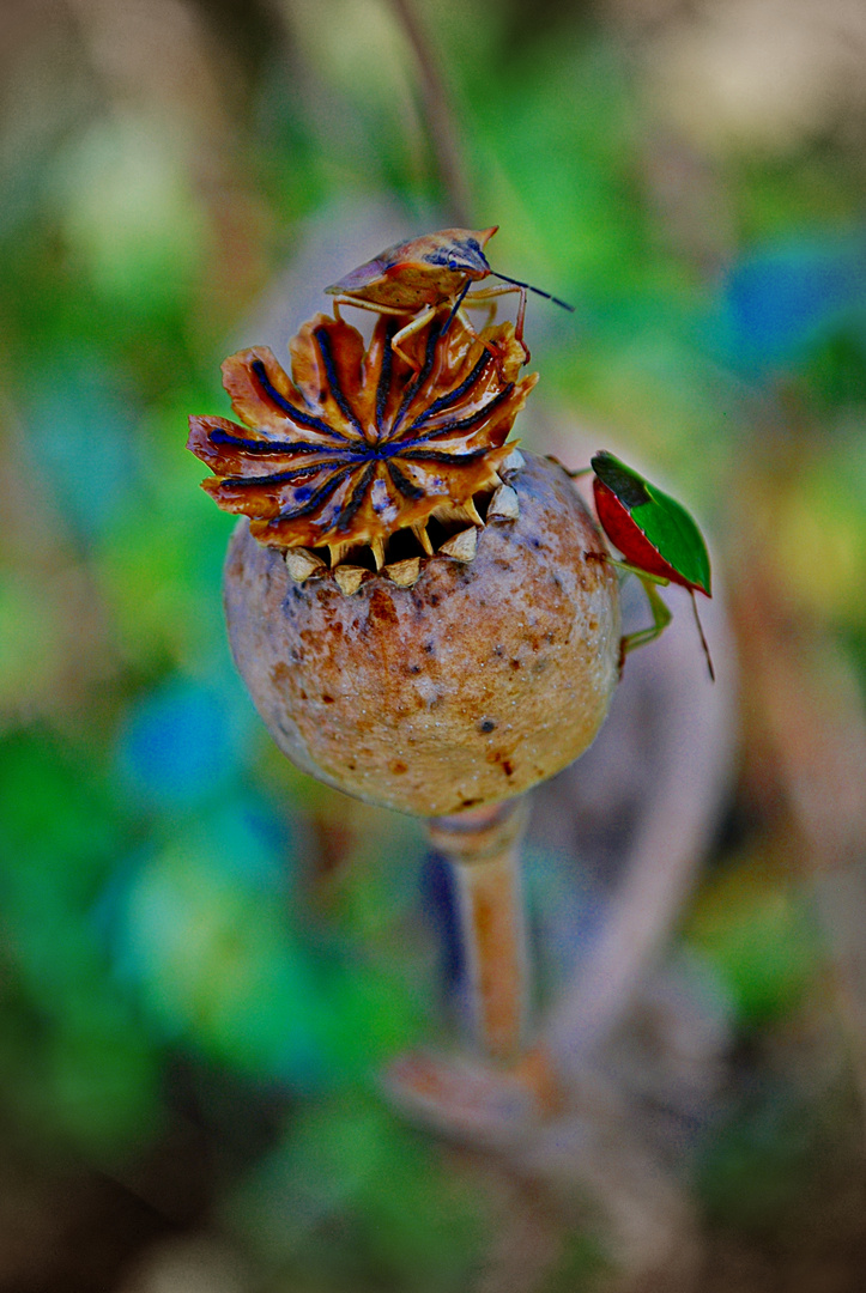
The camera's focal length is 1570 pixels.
Relative to the camera, the green shield bug near (652, 540) sits at a depth of 9.8 cm.
Width-wise, the brown shield bug near (431, 281) comes in at 0.8 cm.
Between the dried poppy pod near (407, 568) and the brown shield bug near (431, 281), the distance is 1.8 cm.
Judging by eye, the dried poppy pod near (407, 568) is 9.6 cm from the camera.
To fit around the dried poppy pod near (407, 568), the fingers should spread 2.4 cm.
The camera's distance to the star-shaped crown of pod near (364, 436) comes out to 10.1 cm.
